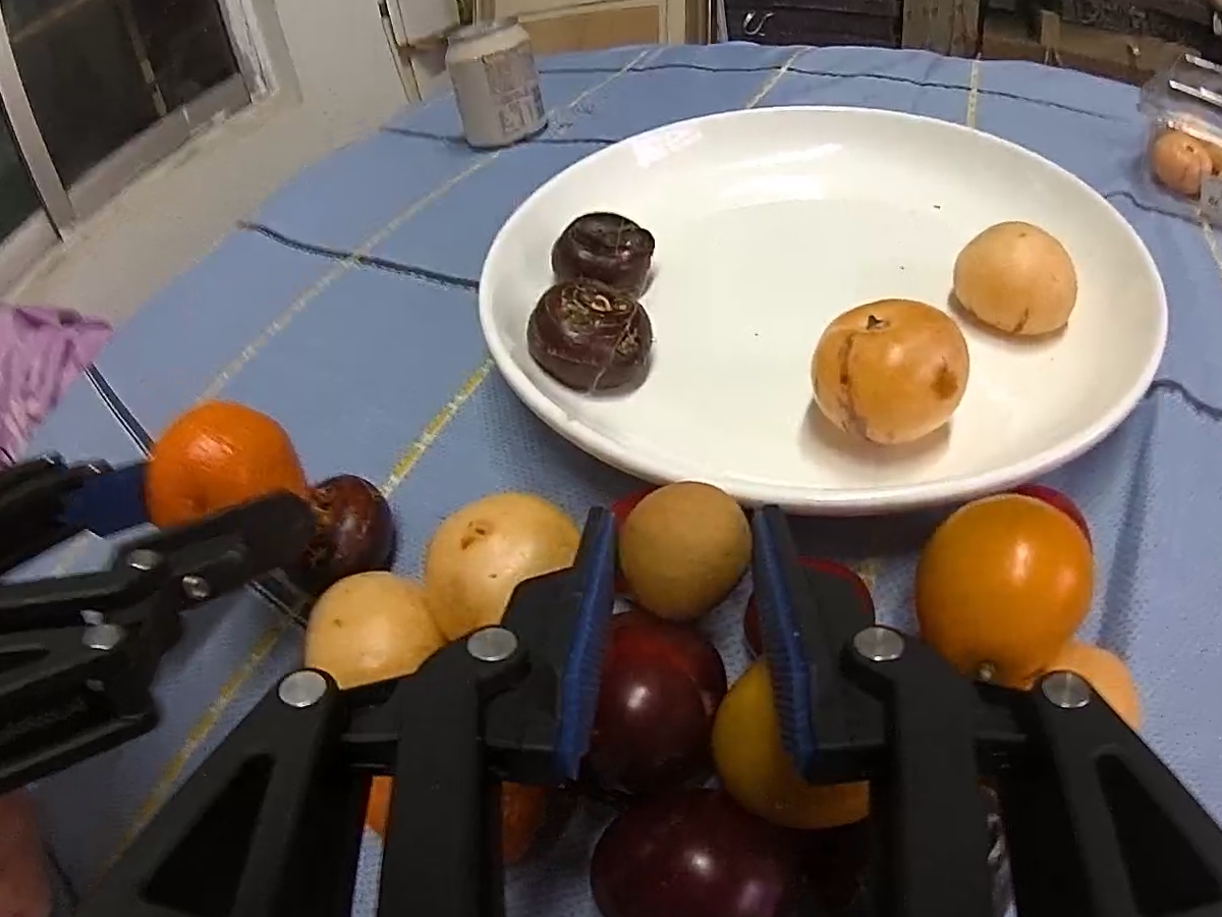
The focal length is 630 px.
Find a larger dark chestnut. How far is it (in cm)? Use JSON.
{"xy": [587, 329], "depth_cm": 19.4}
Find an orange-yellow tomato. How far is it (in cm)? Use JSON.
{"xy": [1005, 573], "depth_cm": 9.9}
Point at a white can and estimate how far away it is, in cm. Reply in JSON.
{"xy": [490, 57], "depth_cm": 38.3}
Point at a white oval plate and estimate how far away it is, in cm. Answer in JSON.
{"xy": [784, 218], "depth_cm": 28.4}
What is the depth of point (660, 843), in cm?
8.8
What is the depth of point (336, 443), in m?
0.219
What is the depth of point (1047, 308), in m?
0.187
